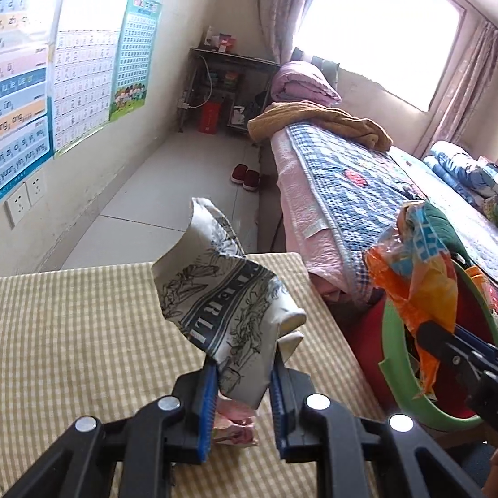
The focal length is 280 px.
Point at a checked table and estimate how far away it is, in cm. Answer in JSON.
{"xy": [45, 341], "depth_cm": 24.9}
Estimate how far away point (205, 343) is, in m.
0.11
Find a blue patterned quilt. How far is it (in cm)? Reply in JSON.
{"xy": [359, 179], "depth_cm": 71.3}
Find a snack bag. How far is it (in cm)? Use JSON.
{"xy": [422, 278], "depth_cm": 14.7}
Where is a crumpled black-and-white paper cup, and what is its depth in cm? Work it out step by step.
Position in the image: (229, 314)
Opposite edges: (186, 338), (266, 267)
Size in the image = sqrt((266 - 186)^2 + (338 - 267)^2) = 107 px
Physical size ≈ 4.5 cm
Distance from the camera = focal length * physical size / size in the image = 280 * 4.5 / 107 = 11.8 cm
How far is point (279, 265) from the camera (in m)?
0.43
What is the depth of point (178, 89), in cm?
165.2
